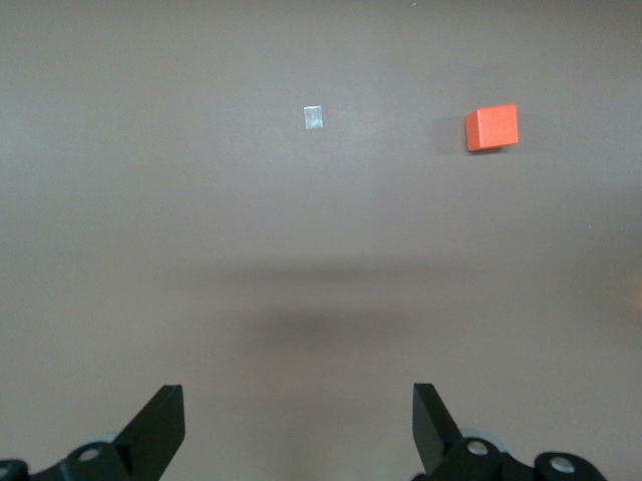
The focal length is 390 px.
My hand camera: how far up or down to the orange block @ (492, 125) from my aim? Up 18.4 cm
How far should the hand move laterally to line up with the orange block @ (492, 125)? Right 22.2 cm
What is the remaining forward travel for the fingers to reach the orange block @ (492, 125)? 34.2 cm
